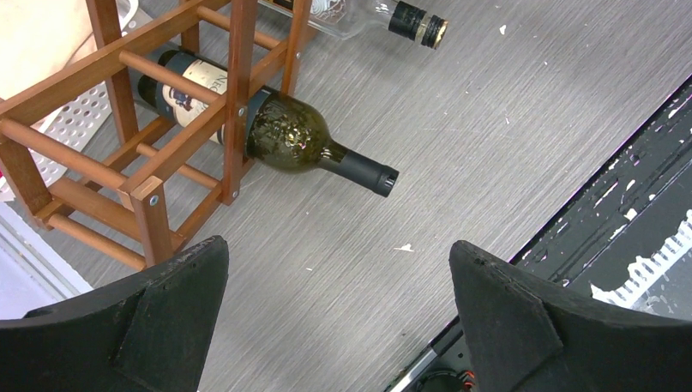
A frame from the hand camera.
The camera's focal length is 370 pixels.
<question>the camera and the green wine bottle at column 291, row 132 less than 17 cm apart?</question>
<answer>No</answer>
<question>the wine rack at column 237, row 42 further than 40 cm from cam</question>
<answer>No</answer>
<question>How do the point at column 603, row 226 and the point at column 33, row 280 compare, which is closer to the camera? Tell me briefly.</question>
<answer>The closer one is the point at column 603, row 226.</answer>
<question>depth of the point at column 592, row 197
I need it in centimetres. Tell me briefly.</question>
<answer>Roughly 43.1 cm.</answer>
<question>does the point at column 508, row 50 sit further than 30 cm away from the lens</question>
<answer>Yes</answer>
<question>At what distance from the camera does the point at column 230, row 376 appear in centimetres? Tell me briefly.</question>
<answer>Approximately 47.3 cm.</answer>
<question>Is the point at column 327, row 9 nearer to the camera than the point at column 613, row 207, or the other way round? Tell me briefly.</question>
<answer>It looks like the point at column 327, row 9 is nearer.</answer>
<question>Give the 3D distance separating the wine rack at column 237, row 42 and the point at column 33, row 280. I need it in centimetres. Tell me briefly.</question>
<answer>Somewhere around 51.7 cm.</answer>
